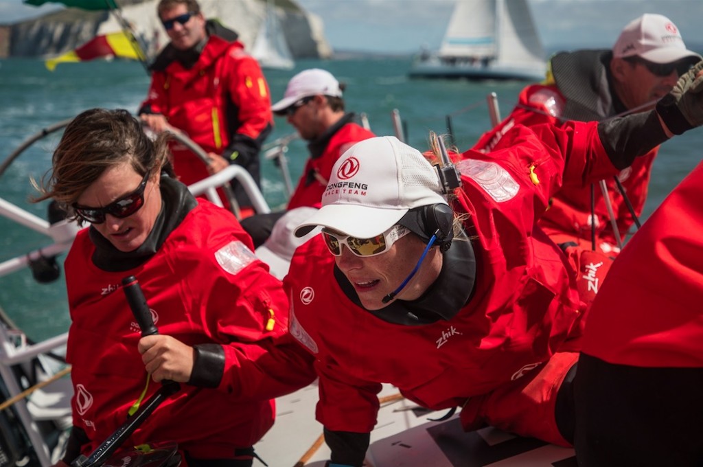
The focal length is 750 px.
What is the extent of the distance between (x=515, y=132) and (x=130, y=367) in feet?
4.22

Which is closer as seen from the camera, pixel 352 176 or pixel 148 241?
pixel 352 176

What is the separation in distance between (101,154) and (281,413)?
4.41ft

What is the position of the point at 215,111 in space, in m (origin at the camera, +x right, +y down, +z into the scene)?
(-0.77, -0.69, 4.22)

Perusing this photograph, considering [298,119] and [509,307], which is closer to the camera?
[509,307]

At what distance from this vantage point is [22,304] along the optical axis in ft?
24.0

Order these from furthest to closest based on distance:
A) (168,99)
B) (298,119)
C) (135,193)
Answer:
(168,99) > (298,119) > (135,193)

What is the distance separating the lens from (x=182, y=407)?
6.72 feet

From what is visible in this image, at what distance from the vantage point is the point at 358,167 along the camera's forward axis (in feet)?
5.17

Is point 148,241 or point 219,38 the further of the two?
point 219,38

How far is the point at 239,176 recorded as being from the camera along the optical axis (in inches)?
131

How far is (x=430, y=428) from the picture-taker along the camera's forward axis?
7.41ft

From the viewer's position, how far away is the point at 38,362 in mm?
3670

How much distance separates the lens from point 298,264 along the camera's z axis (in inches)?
74.4

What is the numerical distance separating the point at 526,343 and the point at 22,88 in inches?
1469

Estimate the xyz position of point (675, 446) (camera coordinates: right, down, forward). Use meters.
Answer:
(0.46, 0.30, 1.05)

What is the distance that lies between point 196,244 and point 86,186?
0.32m

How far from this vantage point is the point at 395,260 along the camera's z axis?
5.14 feet

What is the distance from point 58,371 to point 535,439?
340 cm

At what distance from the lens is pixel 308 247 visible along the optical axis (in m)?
1.93

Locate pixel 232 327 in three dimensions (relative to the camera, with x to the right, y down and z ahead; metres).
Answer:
(-0.32, 0.25, 2.01)

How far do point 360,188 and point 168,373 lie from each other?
726 mm

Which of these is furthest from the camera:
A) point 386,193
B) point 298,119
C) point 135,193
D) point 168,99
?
point 168,99
